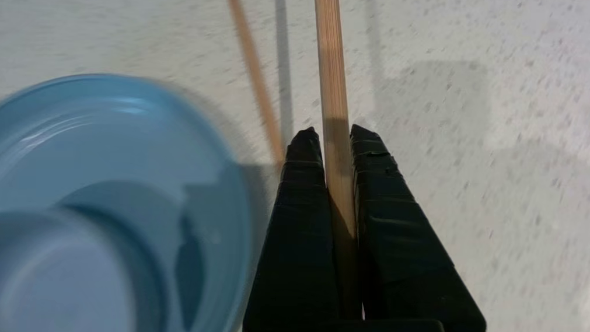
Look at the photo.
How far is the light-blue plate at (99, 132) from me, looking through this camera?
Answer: 24.4 cm
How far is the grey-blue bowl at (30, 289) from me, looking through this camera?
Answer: 22.3 cm
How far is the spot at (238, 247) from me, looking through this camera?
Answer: 20.9 cm
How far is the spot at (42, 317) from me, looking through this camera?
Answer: 21.8 cm
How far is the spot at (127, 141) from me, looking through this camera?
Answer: 24.1 cm
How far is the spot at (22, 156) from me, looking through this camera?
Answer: 24.5 cm
